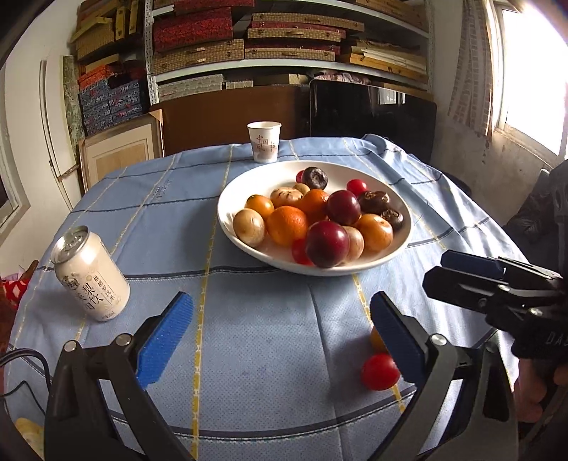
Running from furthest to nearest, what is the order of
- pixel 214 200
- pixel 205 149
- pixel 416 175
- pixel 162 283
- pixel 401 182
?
pixel 205 149 > pixel 416 175 > pixel 401 182 > pixel 214 200 > pixel 162 283

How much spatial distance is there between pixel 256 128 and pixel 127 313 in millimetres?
393

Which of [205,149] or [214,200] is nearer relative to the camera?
[214,200]

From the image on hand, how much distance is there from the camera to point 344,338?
16.7 cm

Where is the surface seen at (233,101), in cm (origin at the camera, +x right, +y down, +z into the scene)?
(-26.5, -74.5, 104.5)

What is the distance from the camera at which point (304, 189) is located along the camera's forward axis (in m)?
0.30

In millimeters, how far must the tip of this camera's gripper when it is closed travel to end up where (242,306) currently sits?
80

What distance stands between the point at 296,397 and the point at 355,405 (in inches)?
1.82

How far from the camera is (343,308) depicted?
0.19 metres

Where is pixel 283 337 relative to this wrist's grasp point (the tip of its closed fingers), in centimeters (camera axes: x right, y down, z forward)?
(0.2, 5.3, 4.0)

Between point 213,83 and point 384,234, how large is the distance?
1.27m

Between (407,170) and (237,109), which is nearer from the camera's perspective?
(407,170)

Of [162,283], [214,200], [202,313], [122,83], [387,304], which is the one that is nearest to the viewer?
[387,304]

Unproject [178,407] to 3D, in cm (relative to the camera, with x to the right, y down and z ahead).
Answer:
(-8.0, 13.5, 11.4)

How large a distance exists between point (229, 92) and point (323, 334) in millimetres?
1260

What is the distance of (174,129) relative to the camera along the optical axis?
3.466 ft

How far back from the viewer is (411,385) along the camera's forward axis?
0.12 meters

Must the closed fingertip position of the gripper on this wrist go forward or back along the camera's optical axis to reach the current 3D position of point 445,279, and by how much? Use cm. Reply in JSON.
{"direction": "back", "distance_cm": 3.8}

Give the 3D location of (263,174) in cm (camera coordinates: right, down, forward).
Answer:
(-2.8, -9.7, 34.6)

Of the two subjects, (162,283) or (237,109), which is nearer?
(162,283)

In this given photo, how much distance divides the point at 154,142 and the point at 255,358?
4.165 feet

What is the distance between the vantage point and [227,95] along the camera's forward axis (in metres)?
1.02

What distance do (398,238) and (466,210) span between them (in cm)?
23.5

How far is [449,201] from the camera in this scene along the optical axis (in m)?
0.33

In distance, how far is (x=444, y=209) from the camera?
321mm

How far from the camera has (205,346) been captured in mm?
161

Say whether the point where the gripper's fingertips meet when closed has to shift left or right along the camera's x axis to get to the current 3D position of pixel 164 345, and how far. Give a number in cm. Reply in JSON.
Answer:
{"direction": "left", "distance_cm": 5.0}
